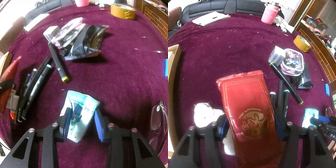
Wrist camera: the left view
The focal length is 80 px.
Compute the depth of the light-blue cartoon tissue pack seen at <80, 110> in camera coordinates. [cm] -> ~10.9 cm
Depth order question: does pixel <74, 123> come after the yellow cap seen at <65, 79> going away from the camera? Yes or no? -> no
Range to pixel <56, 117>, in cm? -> ~14.1 cm
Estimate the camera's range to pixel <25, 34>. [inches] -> ~13.1 in
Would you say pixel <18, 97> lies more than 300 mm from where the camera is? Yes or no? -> no
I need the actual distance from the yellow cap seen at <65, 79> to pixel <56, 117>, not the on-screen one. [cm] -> ~8.0 cm
